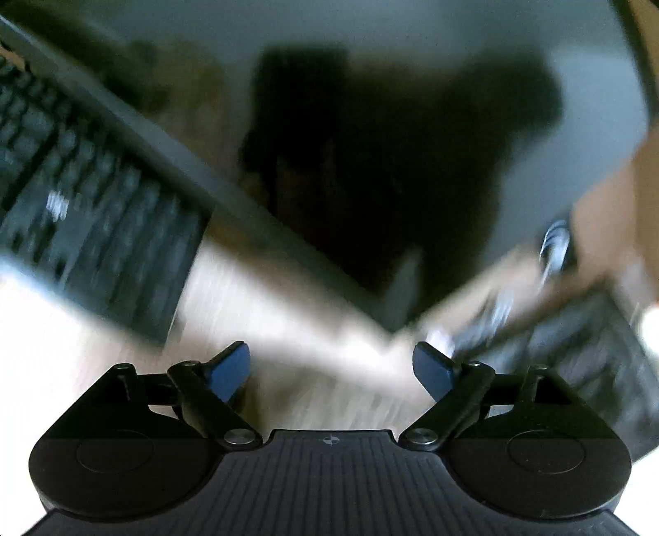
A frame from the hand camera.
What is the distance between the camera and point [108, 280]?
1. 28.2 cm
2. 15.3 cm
2.

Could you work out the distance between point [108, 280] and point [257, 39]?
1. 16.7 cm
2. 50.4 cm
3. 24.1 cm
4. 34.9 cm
1.

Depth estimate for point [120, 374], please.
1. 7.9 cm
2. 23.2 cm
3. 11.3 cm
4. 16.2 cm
1.

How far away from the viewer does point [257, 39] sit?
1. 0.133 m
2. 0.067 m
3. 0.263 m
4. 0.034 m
1.

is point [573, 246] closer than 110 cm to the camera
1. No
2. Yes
2.

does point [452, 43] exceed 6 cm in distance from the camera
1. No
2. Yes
2.

